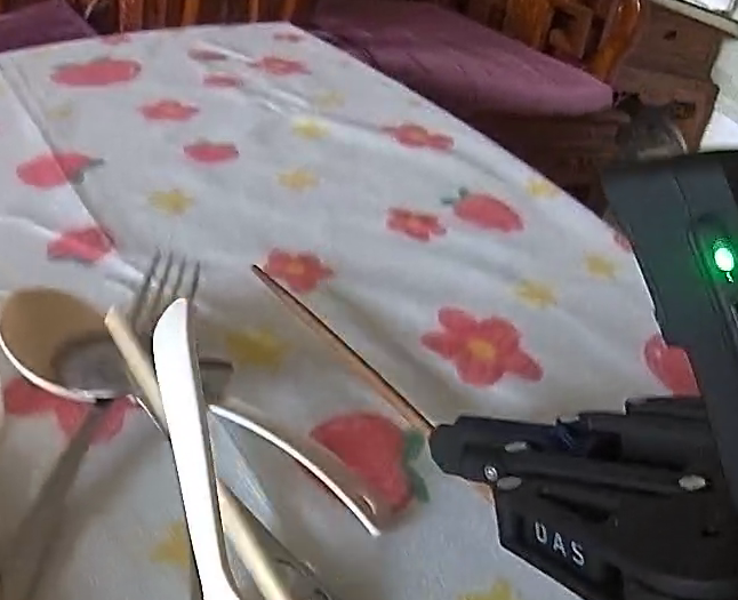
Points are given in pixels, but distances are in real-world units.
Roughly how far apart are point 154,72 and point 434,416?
0.423 metres

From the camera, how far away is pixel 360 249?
38.2cm

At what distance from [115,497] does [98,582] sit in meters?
0.035

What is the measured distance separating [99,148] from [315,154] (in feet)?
0.467

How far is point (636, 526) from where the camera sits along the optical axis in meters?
0.147

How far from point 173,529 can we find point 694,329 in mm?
173

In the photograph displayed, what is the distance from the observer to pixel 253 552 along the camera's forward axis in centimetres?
20.8

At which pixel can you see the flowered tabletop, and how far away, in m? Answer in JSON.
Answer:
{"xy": [273, 150], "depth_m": 0.465}

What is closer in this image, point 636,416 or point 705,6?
point 636,416

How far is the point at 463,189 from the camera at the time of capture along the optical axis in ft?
1.543

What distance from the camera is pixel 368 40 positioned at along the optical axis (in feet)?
3.364

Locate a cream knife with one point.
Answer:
(190, 447)

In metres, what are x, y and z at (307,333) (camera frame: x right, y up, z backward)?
(-0.027, -0.015, -0.315)

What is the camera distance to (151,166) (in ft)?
1.386

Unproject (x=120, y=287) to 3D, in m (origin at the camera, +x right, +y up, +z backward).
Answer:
(-0.116, 0.009, -0.319)

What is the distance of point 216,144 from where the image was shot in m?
0.460

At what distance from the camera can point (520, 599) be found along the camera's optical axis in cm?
22.5

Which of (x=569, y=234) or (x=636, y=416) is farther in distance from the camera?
(x=569, y=234)

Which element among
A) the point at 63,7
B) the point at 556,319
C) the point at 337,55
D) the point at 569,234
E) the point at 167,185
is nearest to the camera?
the point at 556,319
